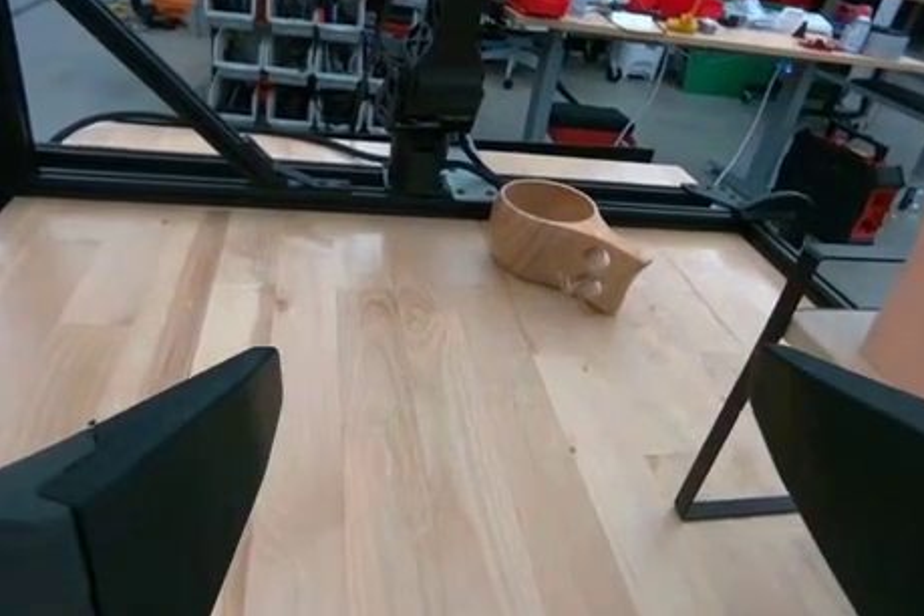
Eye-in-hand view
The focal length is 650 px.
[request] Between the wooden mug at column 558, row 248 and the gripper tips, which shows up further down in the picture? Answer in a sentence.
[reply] In the picture, the gripper tips appear further down.
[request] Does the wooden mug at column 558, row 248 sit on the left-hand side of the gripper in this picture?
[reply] No
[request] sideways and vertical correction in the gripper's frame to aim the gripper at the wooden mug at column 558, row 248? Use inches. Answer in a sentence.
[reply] The alignment correction needed for the wooden mug at column 558, row 248 in the tool frame is 3.0 inches to the right and 4.8 inches down.
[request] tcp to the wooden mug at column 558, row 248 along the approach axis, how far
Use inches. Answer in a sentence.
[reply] In the gripper's forward direction, the gap from the tips to the wooden mug at column 558, row 248 measures 16.1 inches.
